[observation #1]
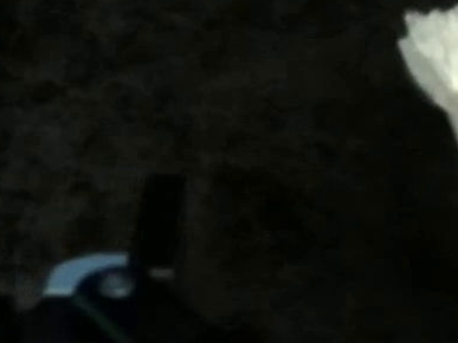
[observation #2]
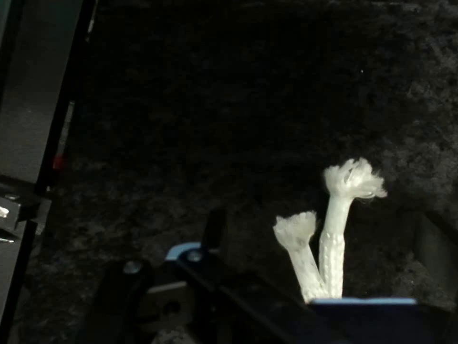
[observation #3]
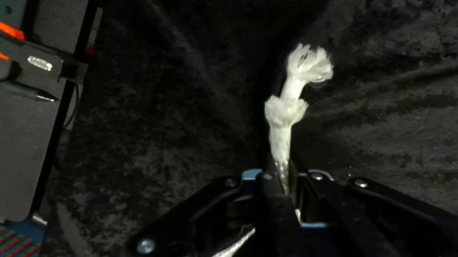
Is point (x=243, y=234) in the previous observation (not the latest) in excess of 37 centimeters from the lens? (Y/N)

N

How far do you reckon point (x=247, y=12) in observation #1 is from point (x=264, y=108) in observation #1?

1.9 centimeters

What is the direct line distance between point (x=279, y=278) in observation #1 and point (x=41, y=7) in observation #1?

7.3 centimeters

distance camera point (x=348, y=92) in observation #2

19.0 centimeters

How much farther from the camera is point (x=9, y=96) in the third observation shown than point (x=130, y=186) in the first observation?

7.5 centimeters

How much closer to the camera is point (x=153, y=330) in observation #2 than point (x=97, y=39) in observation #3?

7.6 centimeters

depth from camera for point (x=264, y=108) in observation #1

17.3 centimeters

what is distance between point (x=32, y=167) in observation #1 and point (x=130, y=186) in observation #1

2.1 centimeters

